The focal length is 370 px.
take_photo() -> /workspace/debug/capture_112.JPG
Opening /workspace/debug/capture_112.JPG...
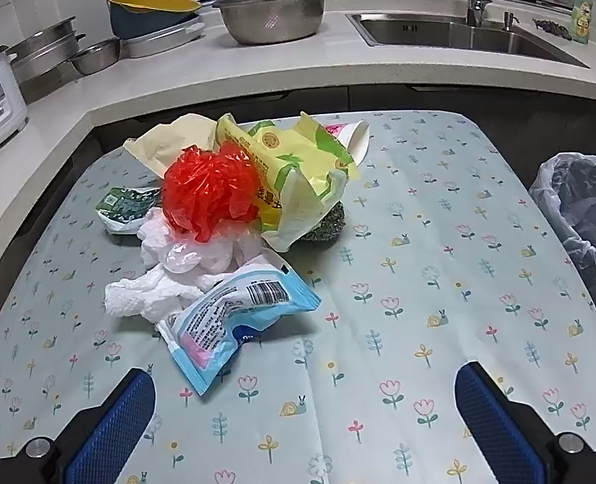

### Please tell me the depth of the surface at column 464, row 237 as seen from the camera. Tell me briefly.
Roughly 0.351 m from the viewpoint.

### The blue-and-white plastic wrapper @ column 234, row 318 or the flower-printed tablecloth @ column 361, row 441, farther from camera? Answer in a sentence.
The blue-and-white plastic wrapper is more distant.

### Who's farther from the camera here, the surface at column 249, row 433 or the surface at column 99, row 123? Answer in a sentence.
The surface at column 99, row 123 is deeper.

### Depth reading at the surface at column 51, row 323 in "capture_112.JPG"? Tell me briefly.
Close to 0.338 m.

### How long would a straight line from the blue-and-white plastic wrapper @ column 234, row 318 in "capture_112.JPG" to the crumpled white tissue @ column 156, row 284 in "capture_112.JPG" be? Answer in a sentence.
It comes to 0.085 m.

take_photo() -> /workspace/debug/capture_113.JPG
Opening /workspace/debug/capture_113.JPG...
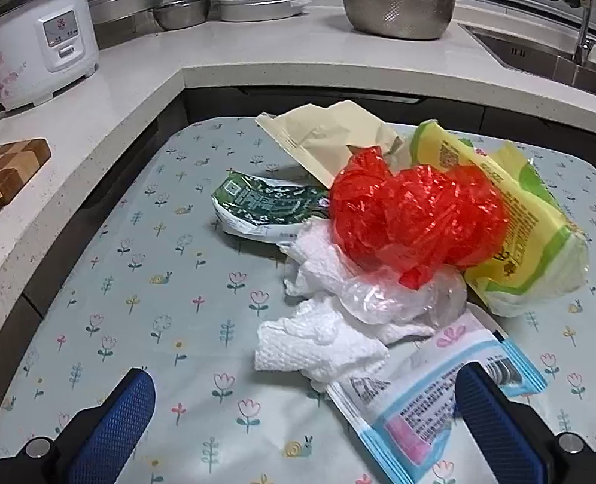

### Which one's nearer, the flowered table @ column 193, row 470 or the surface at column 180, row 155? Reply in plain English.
The flowered table @ column 193, row 470, by the look of it.

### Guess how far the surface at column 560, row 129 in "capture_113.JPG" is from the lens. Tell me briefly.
About 0.497 m from the camera.

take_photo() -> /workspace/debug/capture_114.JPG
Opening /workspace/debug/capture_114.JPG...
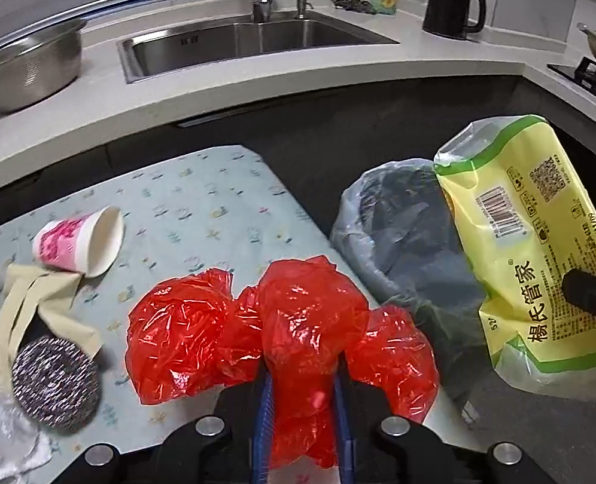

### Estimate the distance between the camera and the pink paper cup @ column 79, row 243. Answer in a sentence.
It's roughly 0.305 m from the lens.

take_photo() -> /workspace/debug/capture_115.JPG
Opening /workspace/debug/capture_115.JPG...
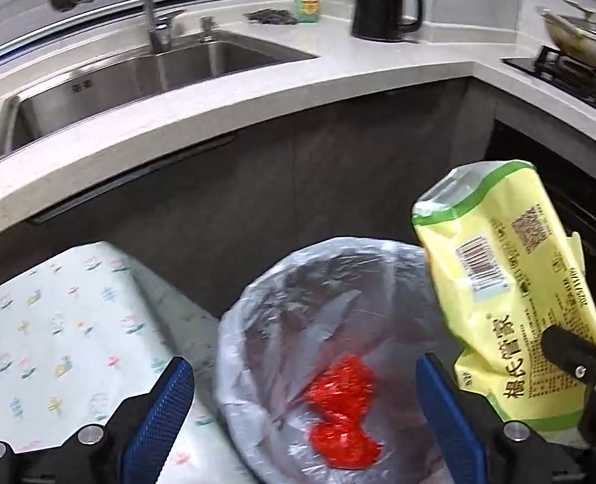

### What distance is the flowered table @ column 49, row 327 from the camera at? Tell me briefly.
0.269 m or so.

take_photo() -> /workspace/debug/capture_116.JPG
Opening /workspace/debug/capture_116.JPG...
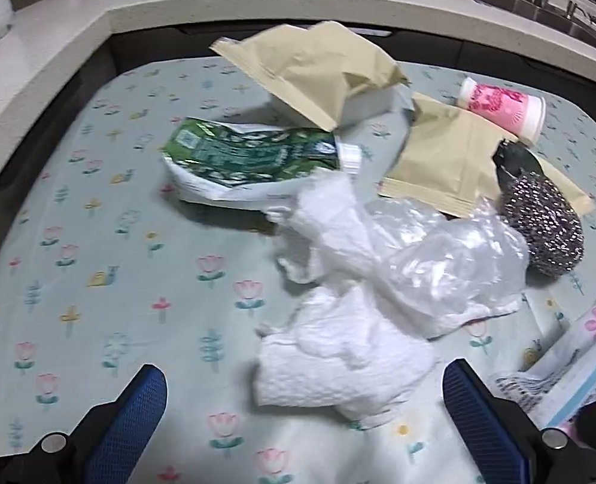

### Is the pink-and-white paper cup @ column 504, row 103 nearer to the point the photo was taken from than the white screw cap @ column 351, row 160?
no

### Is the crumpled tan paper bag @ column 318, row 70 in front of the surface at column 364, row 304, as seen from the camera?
no

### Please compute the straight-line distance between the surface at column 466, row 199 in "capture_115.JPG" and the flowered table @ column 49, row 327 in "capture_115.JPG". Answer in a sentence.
It's about 0.345 m.

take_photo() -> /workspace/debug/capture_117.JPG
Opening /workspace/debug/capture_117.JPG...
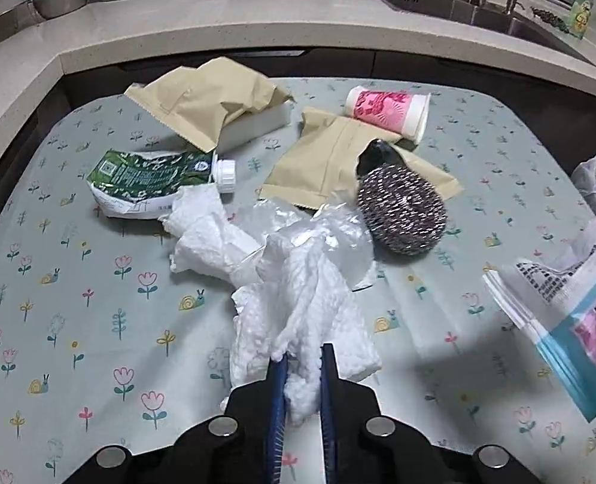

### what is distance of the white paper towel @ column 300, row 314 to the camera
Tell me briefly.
Maybe 0.121 m.

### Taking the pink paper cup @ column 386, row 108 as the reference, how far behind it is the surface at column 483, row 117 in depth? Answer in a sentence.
My estimate is 0.084 m.

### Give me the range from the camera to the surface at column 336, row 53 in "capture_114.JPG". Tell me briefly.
Around 0.626 m.

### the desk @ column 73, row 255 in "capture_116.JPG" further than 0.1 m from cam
yes

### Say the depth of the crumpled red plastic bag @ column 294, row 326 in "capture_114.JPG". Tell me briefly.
Looks like 0.111 m.

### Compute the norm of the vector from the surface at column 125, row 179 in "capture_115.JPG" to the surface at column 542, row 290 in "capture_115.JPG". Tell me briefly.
Best guess: 0.431 m.

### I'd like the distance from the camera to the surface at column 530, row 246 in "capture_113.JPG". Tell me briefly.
About 0.187 m from the camera.

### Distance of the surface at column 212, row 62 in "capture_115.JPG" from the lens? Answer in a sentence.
It's roughly 0.808 m from the lens.

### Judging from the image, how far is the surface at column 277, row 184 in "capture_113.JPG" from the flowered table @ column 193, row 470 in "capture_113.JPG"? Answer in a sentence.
My estimate is 0.269 m.

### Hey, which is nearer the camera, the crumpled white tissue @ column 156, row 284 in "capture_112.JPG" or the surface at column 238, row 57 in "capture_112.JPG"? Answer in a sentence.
The crumpled white tissue @ column 156, row 284 in "capture_112.JPG" is in front.

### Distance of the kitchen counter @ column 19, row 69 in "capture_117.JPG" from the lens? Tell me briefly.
Roughly 0.410 m from the viewpoint.

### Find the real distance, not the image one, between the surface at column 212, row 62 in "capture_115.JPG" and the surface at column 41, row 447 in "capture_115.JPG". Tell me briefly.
About 0.854 m apart.

